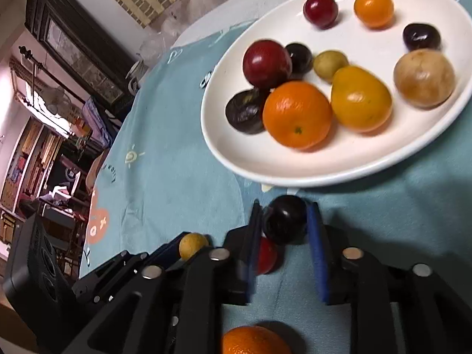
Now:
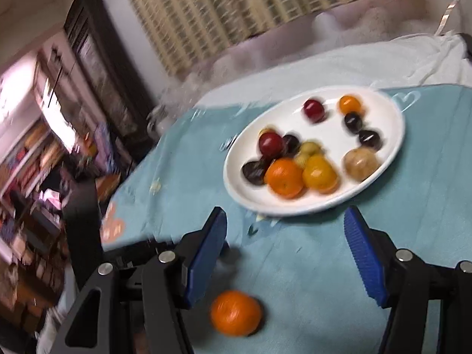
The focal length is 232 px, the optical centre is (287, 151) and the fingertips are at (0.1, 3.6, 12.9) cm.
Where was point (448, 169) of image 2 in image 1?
out of view
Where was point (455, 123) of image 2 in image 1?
out of view
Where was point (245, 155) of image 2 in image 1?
[229, 88]
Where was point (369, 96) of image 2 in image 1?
out of view
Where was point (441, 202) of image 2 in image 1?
out of view
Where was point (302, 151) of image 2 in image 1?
[319, 66]
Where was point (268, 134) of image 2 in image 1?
[258, 47]
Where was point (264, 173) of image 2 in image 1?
[261, 111]
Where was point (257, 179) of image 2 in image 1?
[253, 121]
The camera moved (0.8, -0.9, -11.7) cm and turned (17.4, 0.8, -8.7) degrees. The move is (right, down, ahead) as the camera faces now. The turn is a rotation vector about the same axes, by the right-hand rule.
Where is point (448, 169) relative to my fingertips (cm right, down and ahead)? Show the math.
Match in image 1: out of view, so can't triangulate
Depth by eye ≈ 18.8 cm
Right of the camera ≈ 15.8 cm
Down from the camera ≈ 1.8 cm
From the fingertips = (right, down, depth) - fingertips = (15.8, 1.8, 18.8) - (0.1, 3.6, 12.9) = (15.7, -1.8, 5.9) cm
If I closed now, would that point be between the fingertips? no
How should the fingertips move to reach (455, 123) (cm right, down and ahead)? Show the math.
Match in image 1: out of view, so can't triangulate
Depth by eye ≈ 22.1 cm
Right of the camera ≈ 20.0 cm
Down from the camera ≈ -3.3 cm
From the fingertips = (right, down, depth) - fingertips = (20.0, -3.3, 22.1) - (0.1, 3.6, 12.9) = (19.9, -6.9, 9.2) cm
If I closed now, would that point be between the fingertips? no
